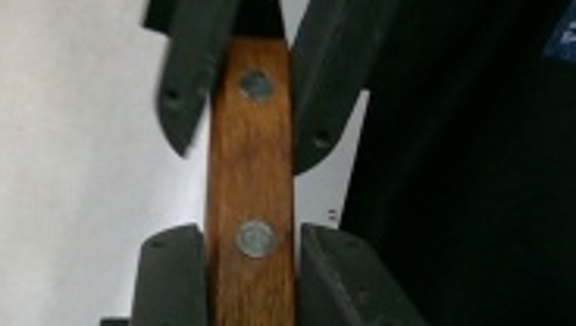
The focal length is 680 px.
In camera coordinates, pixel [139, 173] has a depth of 16 cm.
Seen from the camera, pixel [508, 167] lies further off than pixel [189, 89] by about 11 cm.
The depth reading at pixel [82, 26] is 17 cm.
